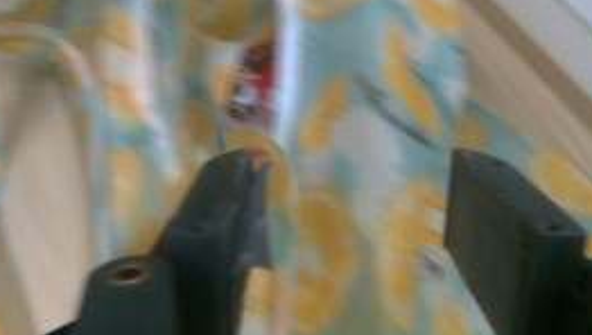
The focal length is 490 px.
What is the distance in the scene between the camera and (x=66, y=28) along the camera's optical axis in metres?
0.275

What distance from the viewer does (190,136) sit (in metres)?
0.236

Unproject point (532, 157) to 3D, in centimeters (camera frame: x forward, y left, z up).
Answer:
(26.5, -12.9, 0.6)

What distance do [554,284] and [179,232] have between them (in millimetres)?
56

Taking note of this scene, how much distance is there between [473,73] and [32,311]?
0.930ft

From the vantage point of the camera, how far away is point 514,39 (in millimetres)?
336

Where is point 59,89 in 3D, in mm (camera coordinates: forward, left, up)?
(283, 136, 45)

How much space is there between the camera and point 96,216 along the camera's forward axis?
247mm

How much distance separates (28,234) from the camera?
0.243 metres

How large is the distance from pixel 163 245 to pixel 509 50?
0.320m

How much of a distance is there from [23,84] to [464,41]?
27.9 cm

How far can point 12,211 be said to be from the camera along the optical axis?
248 mm

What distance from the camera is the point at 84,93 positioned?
25.8 centimetres

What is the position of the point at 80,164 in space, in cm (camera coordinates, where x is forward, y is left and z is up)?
(26.3, 11.5, 0.2)

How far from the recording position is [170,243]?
71mm

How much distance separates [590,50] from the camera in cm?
25.3

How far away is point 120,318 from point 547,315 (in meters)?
0.061
